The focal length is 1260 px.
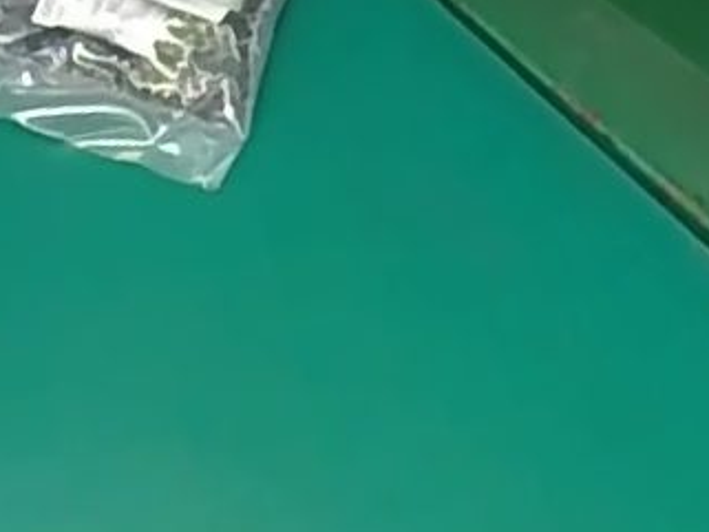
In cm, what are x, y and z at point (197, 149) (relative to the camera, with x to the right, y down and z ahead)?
(-5.2, -3.9, 41.6)

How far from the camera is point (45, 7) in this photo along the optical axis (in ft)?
1.40

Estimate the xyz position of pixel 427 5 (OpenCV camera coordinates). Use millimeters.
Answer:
(26, -96, 471)

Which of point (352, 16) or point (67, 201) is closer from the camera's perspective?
point (67, 201)

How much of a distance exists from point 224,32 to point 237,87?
0.02 meters

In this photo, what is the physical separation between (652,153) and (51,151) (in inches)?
7.89

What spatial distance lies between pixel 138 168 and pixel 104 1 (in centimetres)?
6.4

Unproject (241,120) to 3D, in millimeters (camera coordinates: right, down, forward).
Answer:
(-37, -48, 416)

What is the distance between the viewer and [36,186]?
42.4 centimetres

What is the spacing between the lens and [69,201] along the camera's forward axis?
423 mm

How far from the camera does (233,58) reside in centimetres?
43.2

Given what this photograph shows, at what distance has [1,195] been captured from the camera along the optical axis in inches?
16.92

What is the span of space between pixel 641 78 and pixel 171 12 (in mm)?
165

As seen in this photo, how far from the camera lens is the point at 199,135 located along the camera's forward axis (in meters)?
0.42

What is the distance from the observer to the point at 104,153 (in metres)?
0.41

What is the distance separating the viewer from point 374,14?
1.534ft

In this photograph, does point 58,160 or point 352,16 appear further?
point 352,16

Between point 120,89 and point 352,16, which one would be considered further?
point 352,16

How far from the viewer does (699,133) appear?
0.45 metres

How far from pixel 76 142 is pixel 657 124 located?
197 millimetres
